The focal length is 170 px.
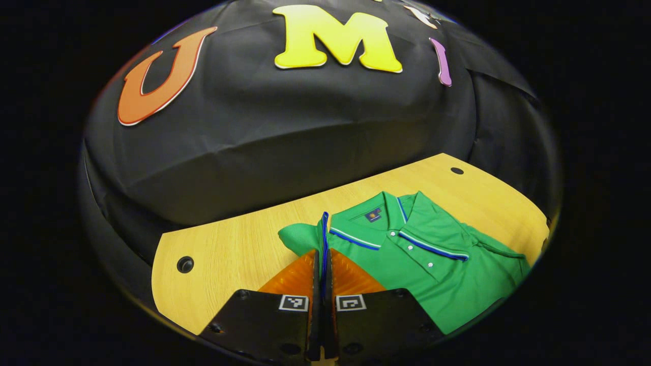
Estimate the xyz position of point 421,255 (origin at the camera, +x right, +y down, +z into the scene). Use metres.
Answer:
(0.159, 0.128, 0.209)

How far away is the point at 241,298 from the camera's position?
0.06m

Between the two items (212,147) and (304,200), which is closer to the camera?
(212,147)

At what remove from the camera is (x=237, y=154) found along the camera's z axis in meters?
0.28

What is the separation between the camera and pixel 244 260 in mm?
236

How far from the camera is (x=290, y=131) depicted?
11.86 inches

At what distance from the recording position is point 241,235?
292mm

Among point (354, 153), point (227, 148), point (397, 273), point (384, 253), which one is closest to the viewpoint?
point (397, 273)

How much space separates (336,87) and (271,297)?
37.9cm

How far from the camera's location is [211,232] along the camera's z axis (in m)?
0.30

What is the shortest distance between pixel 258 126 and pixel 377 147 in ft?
0.96

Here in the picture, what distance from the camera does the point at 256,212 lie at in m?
0.35

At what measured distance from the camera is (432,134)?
0.45 meters

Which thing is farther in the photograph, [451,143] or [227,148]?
[451,143]

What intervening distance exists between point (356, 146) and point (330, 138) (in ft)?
0.24

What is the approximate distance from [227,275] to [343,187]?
339 millimetres

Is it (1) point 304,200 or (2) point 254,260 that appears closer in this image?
(2) point 254,260

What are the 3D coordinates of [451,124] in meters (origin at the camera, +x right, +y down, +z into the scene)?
(0.524, -0.292, 0.470)

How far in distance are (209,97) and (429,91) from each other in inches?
23.46

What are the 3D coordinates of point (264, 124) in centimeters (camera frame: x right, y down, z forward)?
(-11.5, -13.6, 27.6)

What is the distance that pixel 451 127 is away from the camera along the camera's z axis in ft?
1.56

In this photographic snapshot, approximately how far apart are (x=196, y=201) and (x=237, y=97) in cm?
27.2

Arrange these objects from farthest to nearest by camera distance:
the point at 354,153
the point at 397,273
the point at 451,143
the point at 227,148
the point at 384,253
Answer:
the point at 451,143 → the point at 354,153 → the point at 227,148 → the point at 384,253 → the point at 397,273
